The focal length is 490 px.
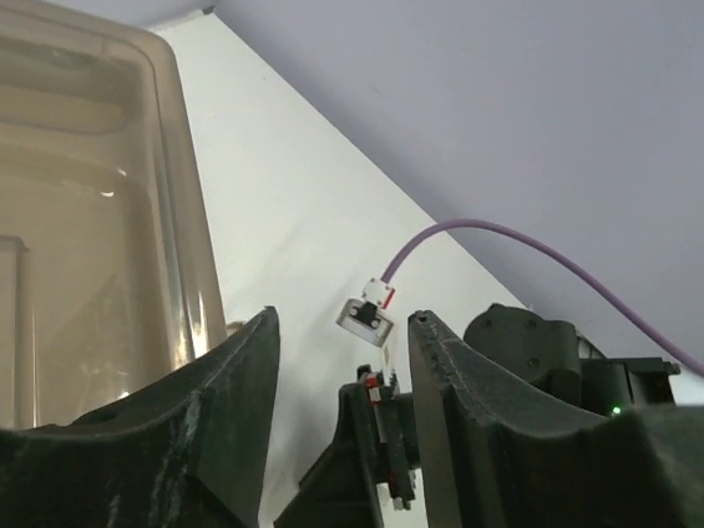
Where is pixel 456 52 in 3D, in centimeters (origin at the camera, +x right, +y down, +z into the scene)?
(13.2, -26.6, 60.5)

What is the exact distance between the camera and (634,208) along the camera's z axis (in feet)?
2.049

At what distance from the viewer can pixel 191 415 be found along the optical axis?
7.5cm

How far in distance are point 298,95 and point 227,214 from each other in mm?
252

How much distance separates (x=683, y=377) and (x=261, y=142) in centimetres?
49.5

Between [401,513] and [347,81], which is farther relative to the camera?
[347,81]

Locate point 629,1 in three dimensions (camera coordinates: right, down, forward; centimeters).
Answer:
(29.3, -27.6, 49.7)

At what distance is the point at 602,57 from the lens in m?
0.540

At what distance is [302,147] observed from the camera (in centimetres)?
63.9

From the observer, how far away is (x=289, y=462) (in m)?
0.433

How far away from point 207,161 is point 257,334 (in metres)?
0.468

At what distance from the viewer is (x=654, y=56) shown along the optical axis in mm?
516

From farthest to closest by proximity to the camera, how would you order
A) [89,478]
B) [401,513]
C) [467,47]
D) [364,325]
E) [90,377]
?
[467,47]
[401,513]
[364,325]
[90,377]
[89,478]

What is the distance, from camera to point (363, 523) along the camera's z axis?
32.3cm

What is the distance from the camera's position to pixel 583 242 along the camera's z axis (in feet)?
2.241

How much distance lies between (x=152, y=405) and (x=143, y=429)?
1.8 centimetres

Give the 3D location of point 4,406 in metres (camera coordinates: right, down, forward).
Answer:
(-0.164, 0.067, 0.233)

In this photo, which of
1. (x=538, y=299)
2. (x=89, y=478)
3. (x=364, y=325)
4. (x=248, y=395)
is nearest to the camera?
(x=89, y=478)

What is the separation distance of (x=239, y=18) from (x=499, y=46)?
37.4cm

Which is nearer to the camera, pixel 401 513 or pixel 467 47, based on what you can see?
pixel 401 513

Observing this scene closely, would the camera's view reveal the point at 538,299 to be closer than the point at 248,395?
No

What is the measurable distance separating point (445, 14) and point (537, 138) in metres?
0.195

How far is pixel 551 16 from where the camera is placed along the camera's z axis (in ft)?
1.761
